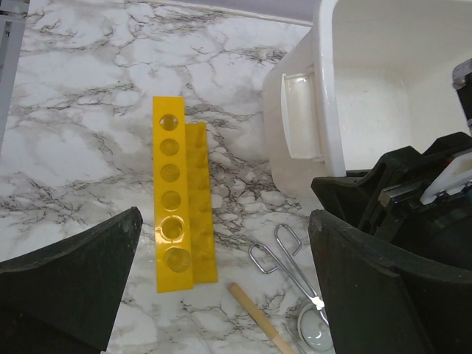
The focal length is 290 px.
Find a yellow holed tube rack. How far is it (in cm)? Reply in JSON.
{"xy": [186, 262], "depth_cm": 31.5}
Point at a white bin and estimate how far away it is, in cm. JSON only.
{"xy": [380, 58], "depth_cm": 43.7}
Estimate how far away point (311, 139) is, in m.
0.269
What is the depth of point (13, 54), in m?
0.428
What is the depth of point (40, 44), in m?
0.433
